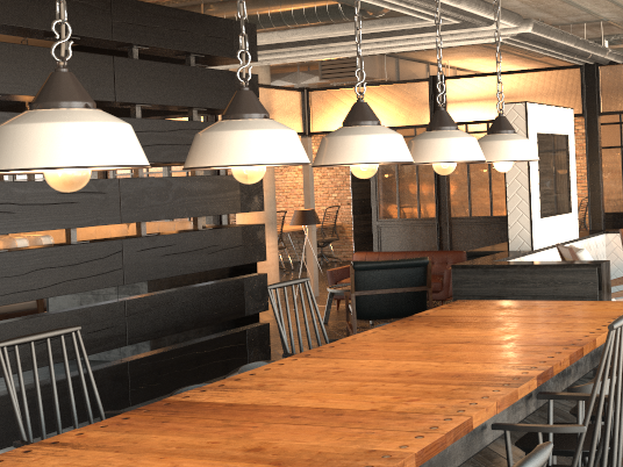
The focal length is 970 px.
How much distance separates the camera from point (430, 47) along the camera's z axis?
901 centimetres

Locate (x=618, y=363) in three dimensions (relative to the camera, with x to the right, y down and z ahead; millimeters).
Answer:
(975, 417, 2977)

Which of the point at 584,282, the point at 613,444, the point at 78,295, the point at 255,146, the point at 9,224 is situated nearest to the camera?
the point at 255,146

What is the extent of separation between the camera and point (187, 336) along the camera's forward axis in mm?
7071

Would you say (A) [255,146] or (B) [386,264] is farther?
(B) [386,264]

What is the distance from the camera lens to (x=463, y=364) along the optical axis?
3644 mm

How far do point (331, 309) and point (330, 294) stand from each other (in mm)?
1160

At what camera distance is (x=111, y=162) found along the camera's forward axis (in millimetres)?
2215

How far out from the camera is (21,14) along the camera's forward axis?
5835 mm

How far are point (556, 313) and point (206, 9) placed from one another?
4.54 meters

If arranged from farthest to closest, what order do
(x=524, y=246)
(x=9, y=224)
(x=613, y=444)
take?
(x=524, y=246), (x=9, y=224), (x=613, y=444)

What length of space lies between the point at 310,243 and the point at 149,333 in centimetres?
637

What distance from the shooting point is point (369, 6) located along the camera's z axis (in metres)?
7.00

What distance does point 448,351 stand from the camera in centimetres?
393

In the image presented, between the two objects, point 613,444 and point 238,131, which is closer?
point 238,131

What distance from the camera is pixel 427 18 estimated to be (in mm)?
7330

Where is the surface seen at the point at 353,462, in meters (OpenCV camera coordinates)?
(0.12, 0.58, 2.51)

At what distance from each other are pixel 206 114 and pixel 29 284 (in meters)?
2.37

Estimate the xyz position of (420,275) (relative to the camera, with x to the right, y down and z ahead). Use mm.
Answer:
(992, 382, 8701)

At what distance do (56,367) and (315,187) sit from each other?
498 inches

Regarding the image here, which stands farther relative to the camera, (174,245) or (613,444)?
(174,245)

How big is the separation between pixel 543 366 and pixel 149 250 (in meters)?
3.73

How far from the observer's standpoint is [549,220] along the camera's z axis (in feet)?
27.9
